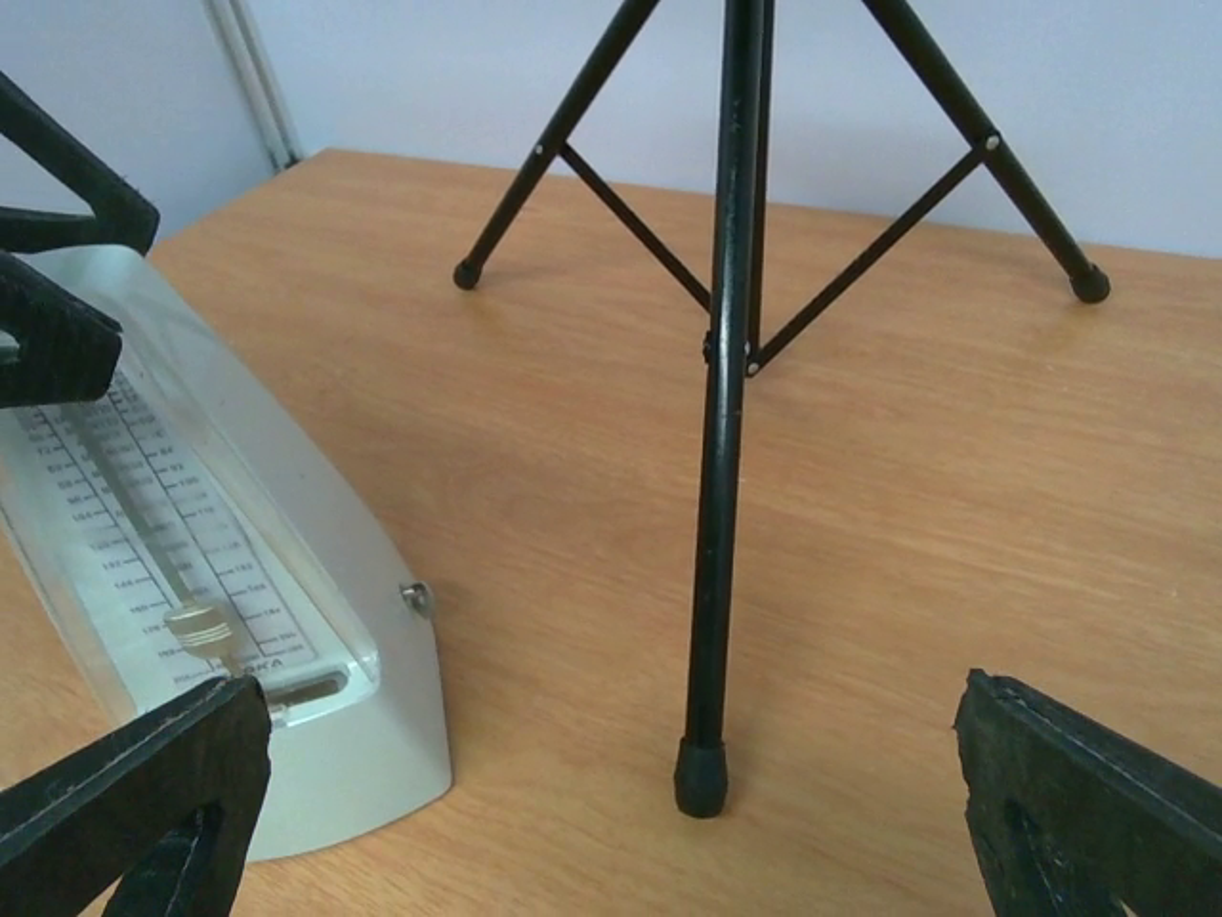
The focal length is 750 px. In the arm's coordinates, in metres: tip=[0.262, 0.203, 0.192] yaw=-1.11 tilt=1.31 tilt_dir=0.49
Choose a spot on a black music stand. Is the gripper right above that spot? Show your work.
Black music stand: at (736, 354)
Where the gripper would land: below the picture
Offset right in the picture ≈ 0.035 m
Offset up in the picture ≈ 0.161 m
Picture right, in the arm's axes = (cos(yaw), sin(yaw)) = (cos(-1.11), sin(-1.11)) = (0.445, -0.896)
Picture up, in the arm's axes = (-sin(yaw), cos(yaw)) = (0.896, 0.445)
Move = offset right · picture right + offset up · picture up = 0.035 · (0.445, -0.896) + 0.161 · (0.896, 0.445) = (0.160, 0.040) m
New position = tip + move = (0.262, 0.203) + (0.160, 0.040) = (0.422, 0.243) m
Distance to move = √(0.160² + 0.040²) = 0.165 m
Lined up (within 0.02 m)? 0.165 ≥ 0.02, so no
